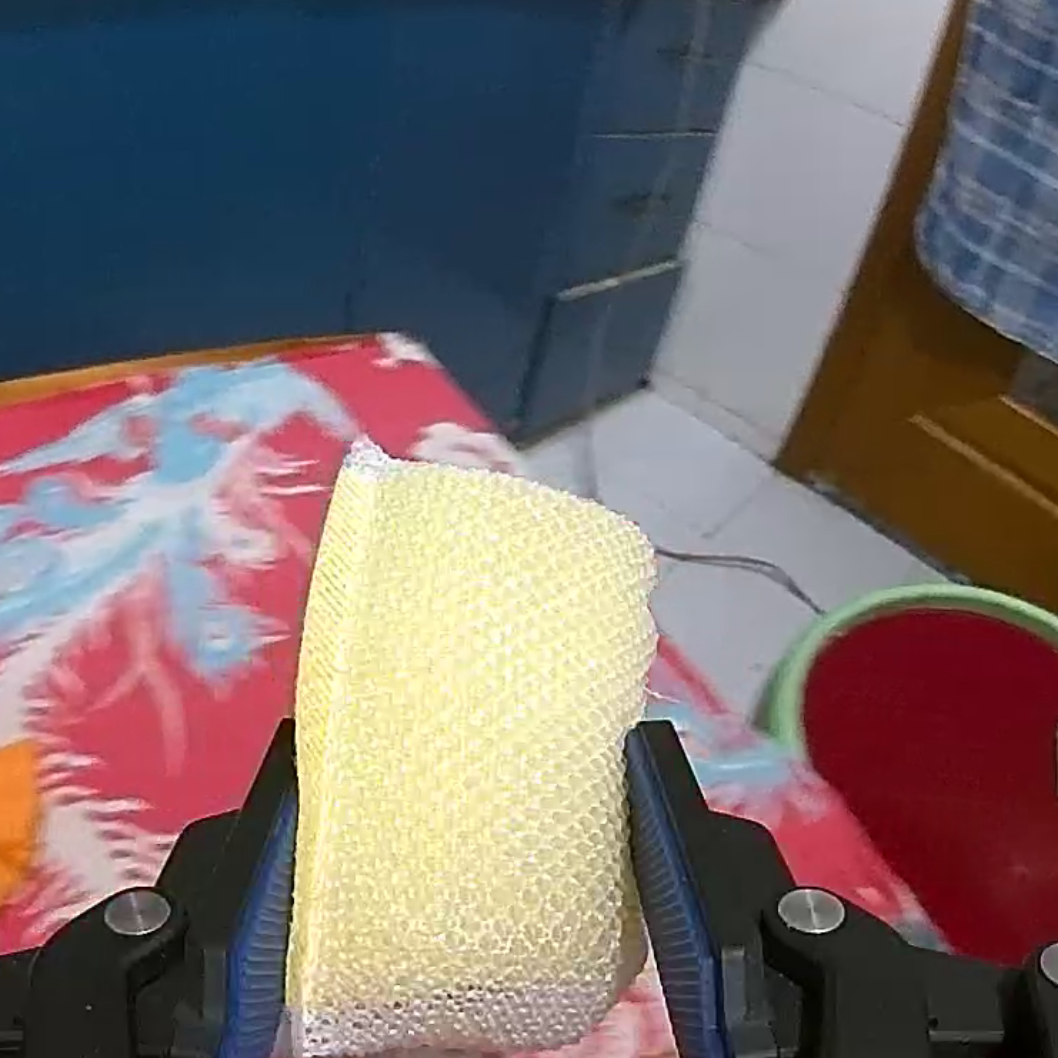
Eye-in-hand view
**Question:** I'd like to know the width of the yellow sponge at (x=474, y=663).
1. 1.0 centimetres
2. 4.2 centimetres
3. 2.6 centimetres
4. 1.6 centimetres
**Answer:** 2.

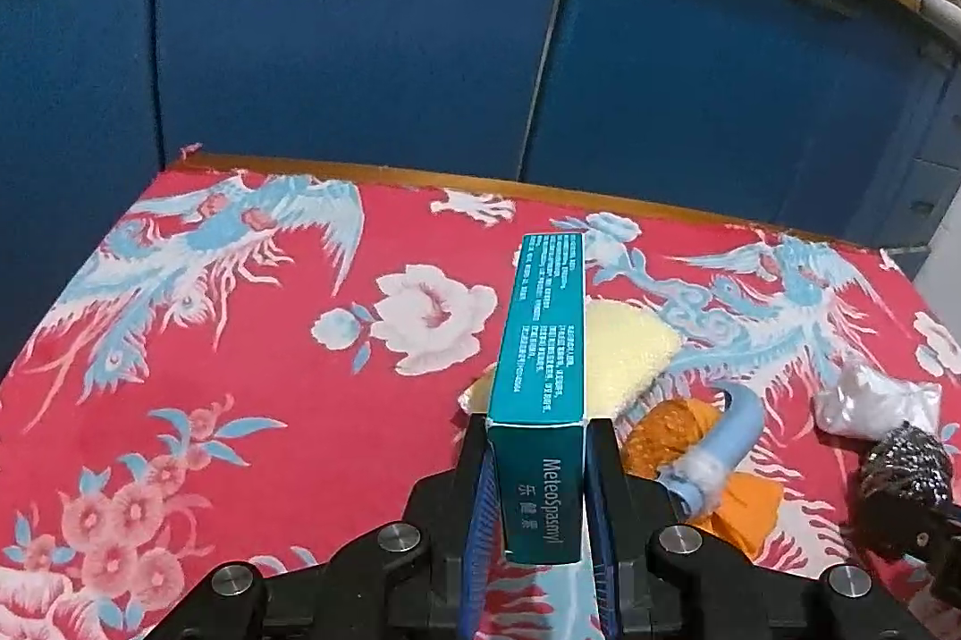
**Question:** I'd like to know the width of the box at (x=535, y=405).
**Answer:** 1.7 centimetres

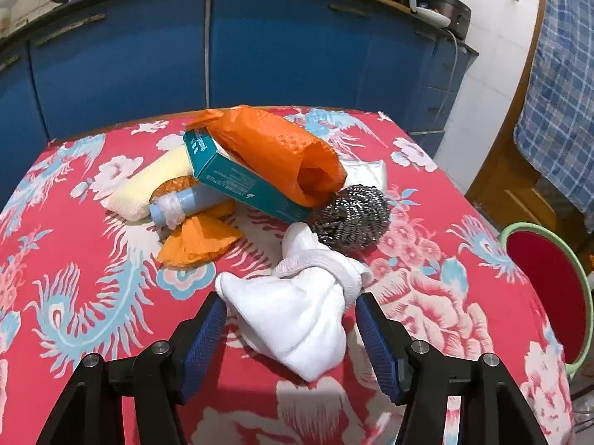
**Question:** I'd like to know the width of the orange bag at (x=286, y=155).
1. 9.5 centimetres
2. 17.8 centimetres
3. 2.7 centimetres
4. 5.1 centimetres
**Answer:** 3.

